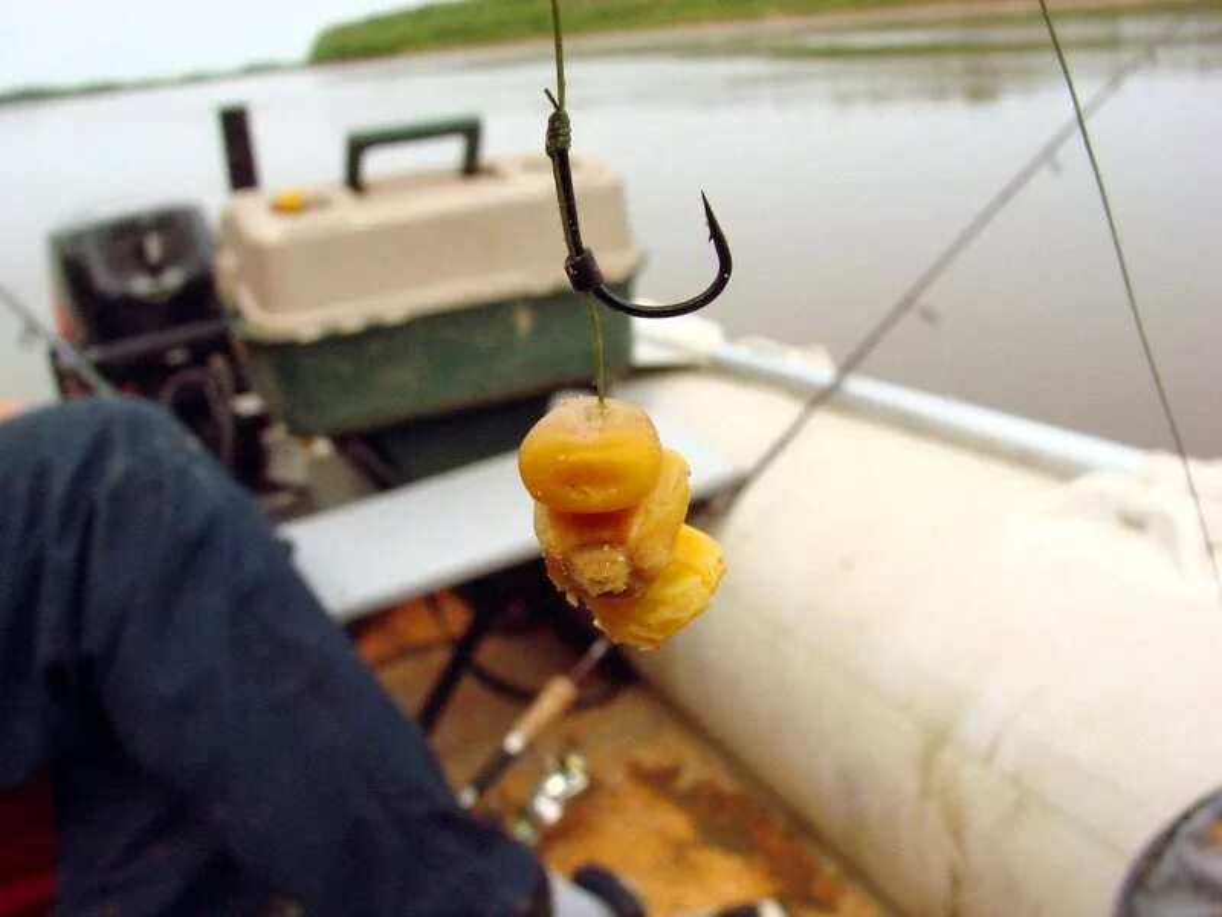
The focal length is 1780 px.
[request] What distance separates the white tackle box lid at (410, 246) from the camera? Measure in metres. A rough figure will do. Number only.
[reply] 1.6
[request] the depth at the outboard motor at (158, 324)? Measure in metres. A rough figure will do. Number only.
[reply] 2.1
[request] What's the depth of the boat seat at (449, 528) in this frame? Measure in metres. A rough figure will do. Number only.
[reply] 1.6
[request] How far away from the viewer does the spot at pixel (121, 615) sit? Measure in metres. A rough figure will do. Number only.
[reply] 1.3
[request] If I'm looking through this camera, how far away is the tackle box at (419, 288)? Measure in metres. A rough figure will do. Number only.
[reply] 1.6
